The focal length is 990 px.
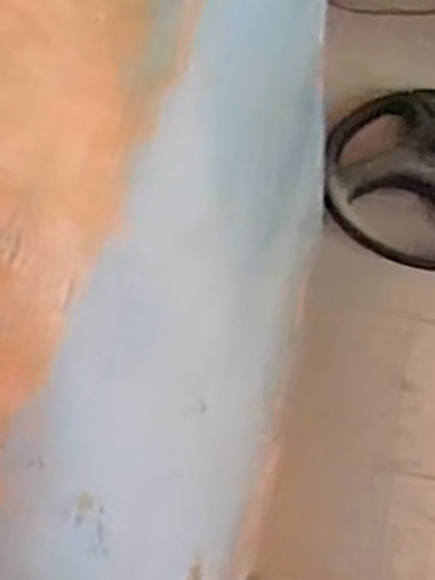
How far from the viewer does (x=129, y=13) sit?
61.9 centimetres

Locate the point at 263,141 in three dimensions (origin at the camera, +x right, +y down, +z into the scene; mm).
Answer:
(71, -230, 1520)

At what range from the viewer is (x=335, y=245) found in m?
1.879

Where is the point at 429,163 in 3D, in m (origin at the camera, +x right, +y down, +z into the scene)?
(0.438, -0.262, 1.996)

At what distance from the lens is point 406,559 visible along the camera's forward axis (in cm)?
153.4

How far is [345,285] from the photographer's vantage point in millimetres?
1820

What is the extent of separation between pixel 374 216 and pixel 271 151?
45.8cm

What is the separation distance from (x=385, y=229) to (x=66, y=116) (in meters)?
1.449

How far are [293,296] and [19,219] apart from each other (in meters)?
1.295

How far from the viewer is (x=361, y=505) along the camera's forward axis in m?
1.575

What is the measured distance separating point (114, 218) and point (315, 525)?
99.9 centimetres

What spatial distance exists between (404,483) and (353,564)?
0.530ft

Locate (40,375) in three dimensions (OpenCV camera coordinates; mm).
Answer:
(-96, 46, 560)

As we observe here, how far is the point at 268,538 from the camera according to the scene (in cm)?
151.7

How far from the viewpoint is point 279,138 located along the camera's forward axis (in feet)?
5.052

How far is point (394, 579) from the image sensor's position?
152.4cm

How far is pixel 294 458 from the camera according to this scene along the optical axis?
5.210 ft
